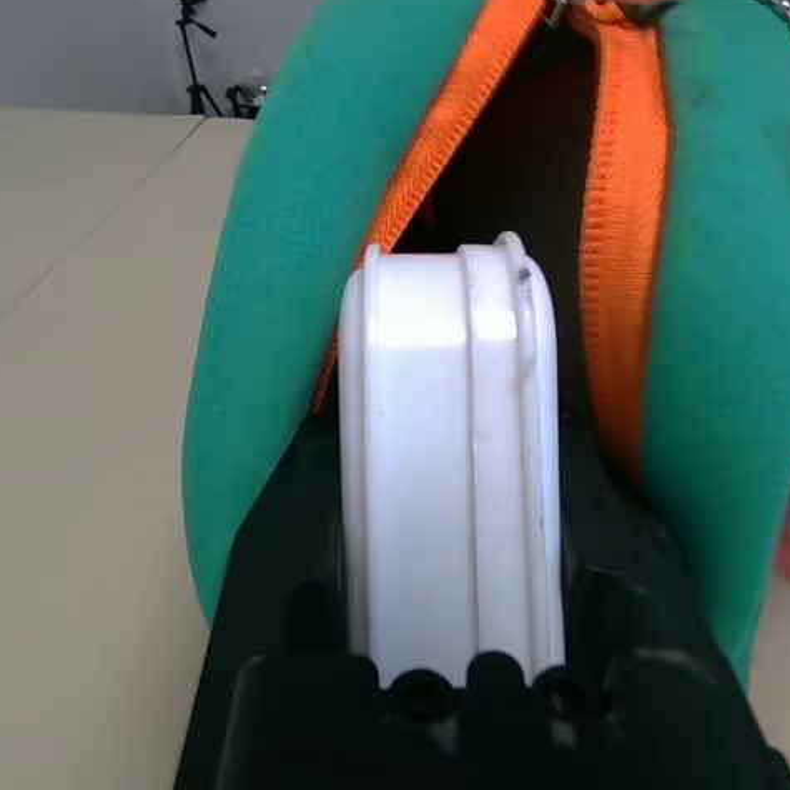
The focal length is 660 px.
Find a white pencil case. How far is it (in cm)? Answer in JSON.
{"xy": [456, 474], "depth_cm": 8.3}
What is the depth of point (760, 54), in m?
0.094
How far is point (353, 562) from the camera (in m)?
0.084
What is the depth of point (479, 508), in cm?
8.2
